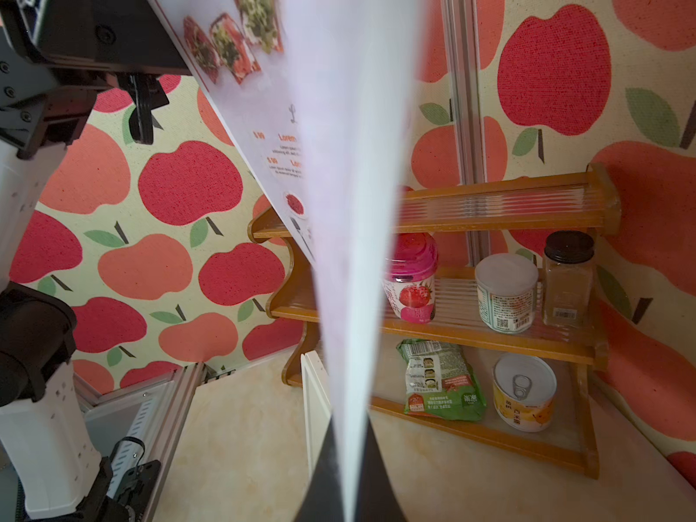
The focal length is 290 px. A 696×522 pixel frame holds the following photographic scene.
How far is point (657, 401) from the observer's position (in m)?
0.370

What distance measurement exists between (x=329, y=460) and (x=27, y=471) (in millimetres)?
480

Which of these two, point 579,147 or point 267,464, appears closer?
point 579,147

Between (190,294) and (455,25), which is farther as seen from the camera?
(190,294)

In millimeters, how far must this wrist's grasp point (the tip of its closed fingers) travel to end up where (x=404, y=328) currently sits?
343

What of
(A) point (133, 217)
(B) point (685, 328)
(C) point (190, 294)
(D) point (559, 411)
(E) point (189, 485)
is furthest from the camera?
(C) point (190, 294)

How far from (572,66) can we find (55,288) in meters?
0.956

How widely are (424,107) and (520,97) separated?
0.158 m

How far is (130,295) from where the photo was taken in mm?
636

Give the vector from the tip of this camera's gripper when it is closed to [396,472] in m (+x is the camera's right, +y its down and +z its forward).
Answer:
(0.070, 0.238, 0.337)

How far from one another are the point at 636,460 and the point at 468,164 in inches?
18.76

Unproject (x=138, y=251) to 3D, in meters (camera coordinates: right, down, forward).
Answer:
(-0.428, -0.019, 0.590)

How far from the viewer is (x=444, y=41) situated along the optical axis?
1.596 feet

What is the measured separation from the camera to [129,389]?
750 millimetres

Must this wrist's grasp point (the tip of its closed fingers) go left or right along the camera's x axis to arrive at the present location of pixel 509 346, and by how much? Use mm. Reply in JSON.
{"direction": "right", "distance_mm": 196}

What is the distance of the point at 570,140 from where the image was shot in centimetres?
37.8

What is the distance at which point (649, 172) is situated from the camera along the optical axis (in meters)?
0.299

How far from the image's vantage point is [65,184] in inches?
20.16

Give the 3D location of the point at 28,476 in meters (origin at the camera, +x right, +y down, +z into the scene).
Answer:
(-0.366, 0.230, 0.339)

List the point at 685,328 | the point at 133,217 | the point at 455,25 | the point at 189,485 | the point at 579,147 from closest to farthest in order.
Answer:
the point at 685,328 → the point at 579,147 → the point at 455,25 → the point at 189,485 → the point at 133,217

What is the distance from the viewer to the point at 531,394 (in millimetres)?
387

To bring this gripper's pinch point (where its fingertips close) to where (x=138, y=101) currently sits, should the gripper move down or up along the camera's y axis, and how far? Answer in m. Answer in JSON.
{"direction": "up", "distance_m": 0.151}

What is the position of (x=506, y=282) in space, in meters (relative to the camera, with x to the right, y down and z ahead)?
(0.187, 0.024, 0.349)

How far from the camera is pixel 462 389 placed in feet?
1.531

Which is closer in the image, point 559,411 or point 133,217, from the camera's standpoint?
point 559,411

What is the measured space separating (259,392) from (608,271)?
631 mm

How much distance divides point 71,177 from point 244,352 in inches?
19.20
